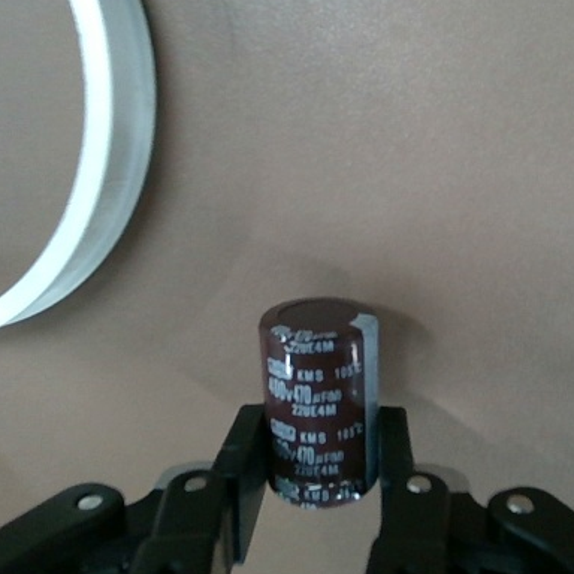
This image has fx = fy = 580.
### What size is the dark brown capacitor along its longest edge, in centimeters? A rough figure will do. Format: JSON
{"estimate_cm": 5}

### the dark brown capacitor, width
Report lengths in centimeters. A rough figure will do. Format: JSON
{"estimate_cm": 3}

